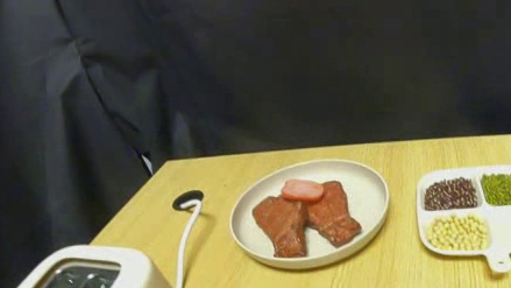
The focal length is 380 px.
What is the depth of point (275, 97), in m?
0.740
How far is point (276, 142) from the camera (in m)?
0.816
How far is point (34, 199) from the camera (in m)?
0.714
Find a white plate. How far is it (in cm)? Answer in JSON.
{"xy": [366, 187], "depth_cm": 48.8}
